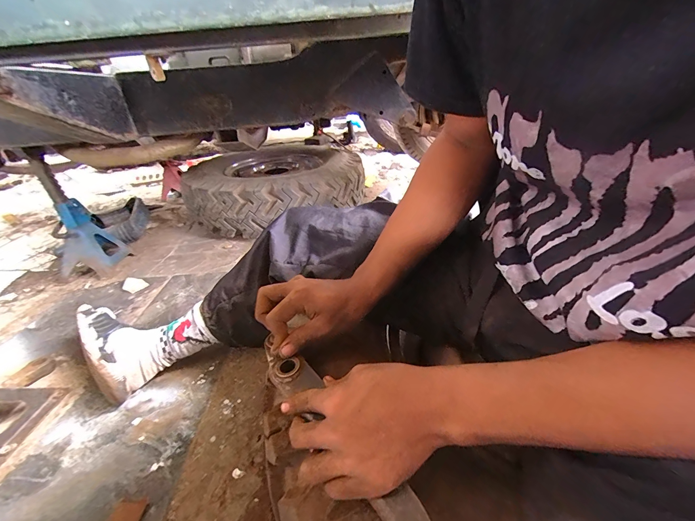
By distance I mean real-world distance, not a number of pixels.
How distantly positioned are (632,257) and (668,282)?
0.038m

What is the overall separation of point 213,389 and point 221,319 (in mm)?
137

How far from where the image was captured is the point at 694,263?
0.163m

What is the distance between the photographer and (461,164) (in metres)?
0.380

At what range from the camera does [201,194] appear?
3.616 feet

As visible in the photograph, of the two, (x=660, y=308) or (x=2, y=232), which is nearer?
(x=660, y=308)

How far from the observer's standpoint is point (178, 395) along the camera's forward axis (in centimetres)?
59.0

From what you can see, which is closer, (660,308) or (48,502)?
(660,308)

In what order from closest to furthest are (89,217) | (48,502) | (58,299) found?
1. (48,502)
2. (58,299)
3. (89,217)

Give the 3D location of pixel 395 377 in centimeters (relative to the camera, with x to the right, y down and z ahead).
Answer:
(4.1, 10.0, 26.5)

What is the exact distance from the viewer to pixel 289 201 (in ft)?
3.512

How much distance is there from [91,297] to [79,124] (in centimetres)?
48.6

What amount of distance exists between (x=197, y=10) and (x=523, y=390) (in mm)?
557

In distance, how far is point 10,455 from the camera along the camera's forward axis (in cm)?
50.0

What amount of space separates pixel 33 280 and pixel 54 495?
2.714 ft

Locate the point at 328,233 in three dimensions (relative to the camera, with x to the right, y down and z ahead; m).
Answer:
(-0.032, -0.045, 0.517)

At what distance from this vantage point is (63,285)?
95.7 cm

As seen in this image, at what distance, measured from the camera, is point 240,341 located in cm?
61.7

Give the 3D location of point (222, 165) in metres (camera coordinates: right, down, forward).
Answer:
(-0.548, -0.417, 1.355)

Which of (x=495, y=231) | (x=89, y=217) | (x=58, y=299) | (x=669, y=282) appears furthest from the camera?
(x=89, y=217)

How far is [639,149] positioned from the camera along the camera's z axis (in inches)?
6.94

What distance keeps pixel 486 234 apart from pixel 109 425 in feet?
2.254

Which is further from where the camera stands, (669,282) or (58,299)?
(58,299)
